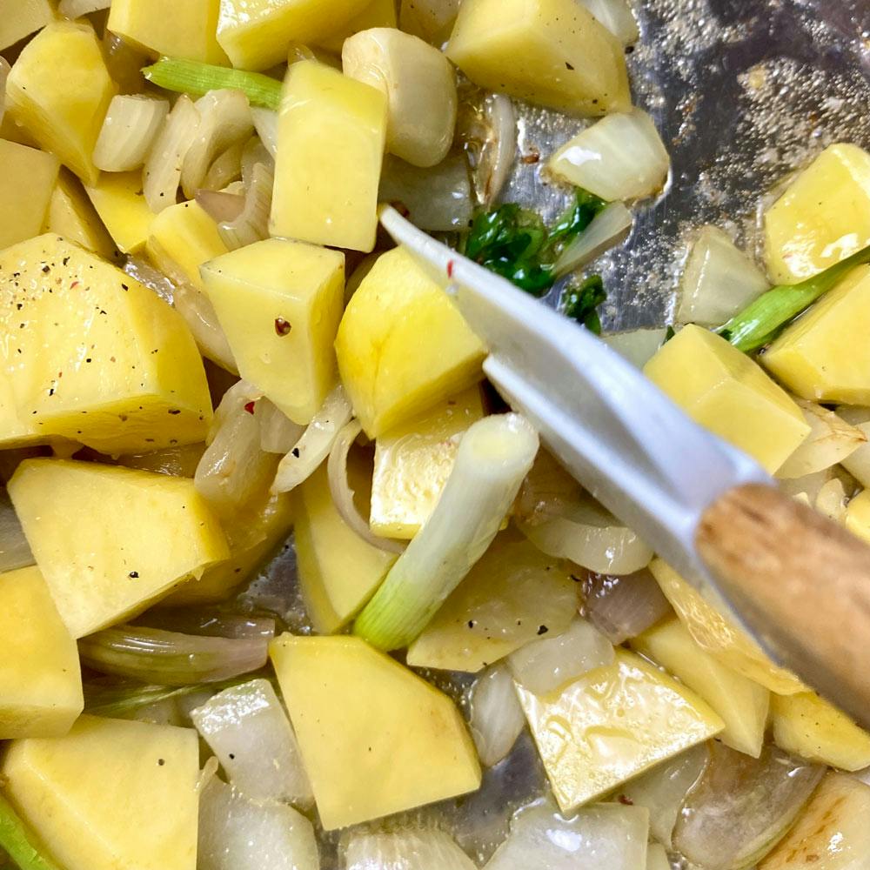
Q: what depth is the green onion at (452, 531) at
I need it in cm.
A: 20.7 cm.
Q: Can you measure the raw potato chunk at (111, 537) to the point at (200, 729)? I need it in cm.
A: 4.0 cm.
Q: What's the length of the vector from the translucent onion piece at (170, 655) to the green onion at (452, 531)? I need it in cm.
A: 5.8 cm.
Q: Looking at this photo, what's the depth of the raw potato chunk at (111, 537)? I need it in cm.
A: 21.6 cm.
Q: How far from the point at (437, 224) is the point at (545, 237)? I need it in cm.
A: 2.1 cm.
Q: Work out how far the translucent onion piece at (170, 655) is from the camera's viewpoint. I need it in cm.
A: 22.4 cm.
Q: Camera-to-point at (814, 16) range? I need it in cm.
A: 23.9 cm.
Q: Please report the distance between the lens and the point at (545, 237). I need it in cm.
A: 23.7 cm.
